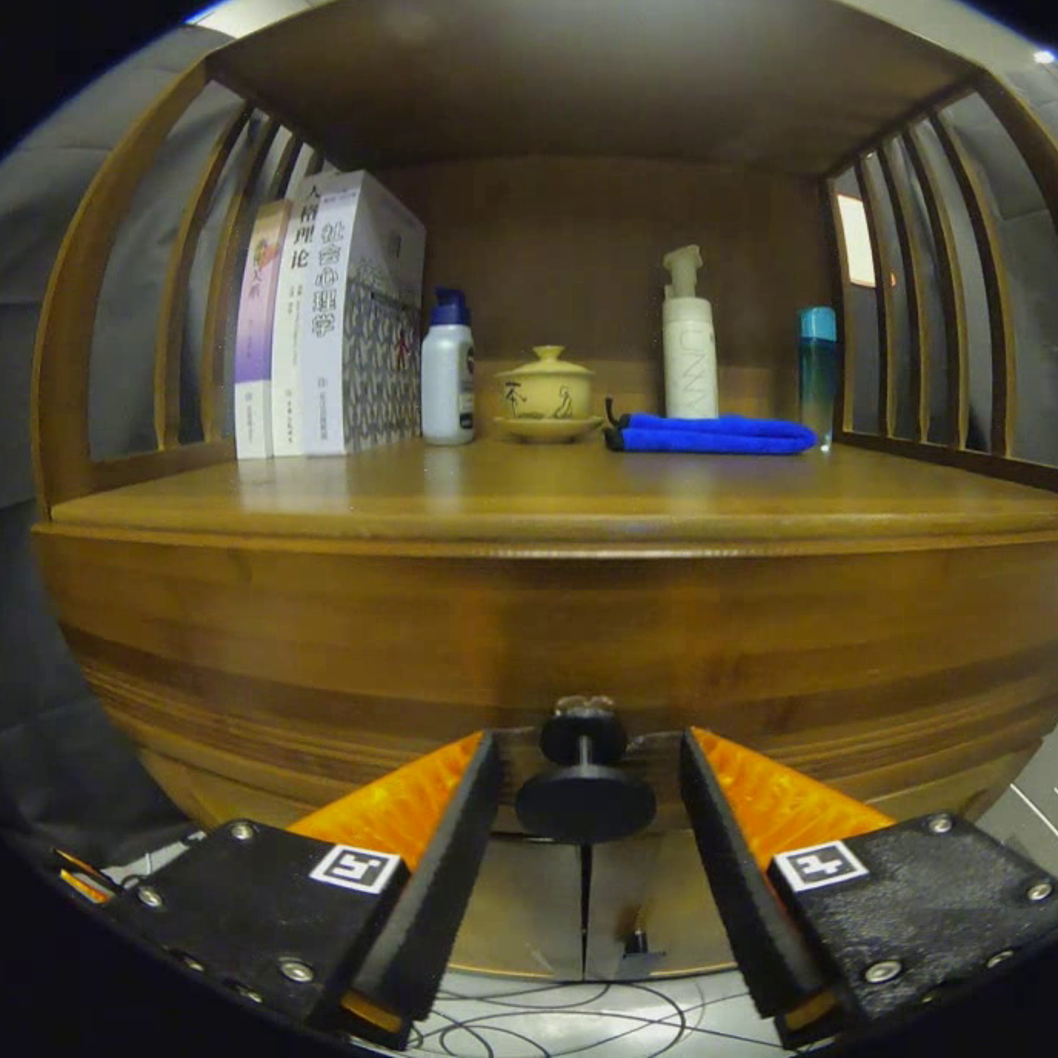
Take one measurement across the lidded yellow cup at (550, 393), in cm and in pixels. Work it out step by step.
True size ≈ 6.8 cm
Edges: (500, 393), (594, 393)
Size in pixels = 594 − 500 = 94 px
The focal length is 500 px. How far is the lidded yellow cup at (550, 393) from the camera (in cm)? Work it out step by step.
Distance = focal length × true size / size in pixels = 500 × 6.8 / 94 = 36.2 cm
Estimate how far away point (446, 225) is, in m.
0.408
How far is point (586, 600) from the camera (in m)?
0.135
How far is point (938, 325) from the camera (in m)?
0.281
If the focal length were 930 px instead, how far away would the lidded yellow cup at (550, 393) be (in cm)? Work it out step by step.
Distance = focal length × true size / size in pixels = 930 × 6.8 / 94 = 67.3 cm
